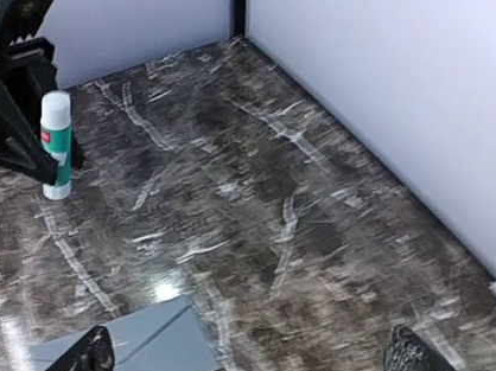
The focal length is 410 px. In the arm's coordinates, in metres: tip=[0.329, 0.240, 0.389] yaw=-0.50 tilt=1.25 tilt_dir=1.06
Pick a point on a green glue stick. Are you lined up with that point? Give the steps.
Green glue stick: at (57, 103)
Where the gripper would land if it went straight down: below the image
Offset right in the image ≈ -0.112 m
Offset up in the image ≈ 0.145 m
Image right, in the arm's axes = (cos(yaw), sin(yaw)) = (cos(-0.50), sin(-0.50)) = (0.878, -0.479)
Image up, in the arm's axes = (-sin(yaw), cos(yaw)) = (0.479, 0.878)
Move = offset right · image right + offset up · image up = -0.112 · (0.878, -0.479) + 0.145 · (0.479, 0.878) = (-0.029, 0.181) m
New position = tip + move = (0.329, 0.240) + (-0.029, 0.181) = (0.300, 0.421) m
Length of the move = √((-0.029)² + 0.181²) = 0.183 m
Lined up (within 0.02 m)? 0.183 ≥ 0.02, so no
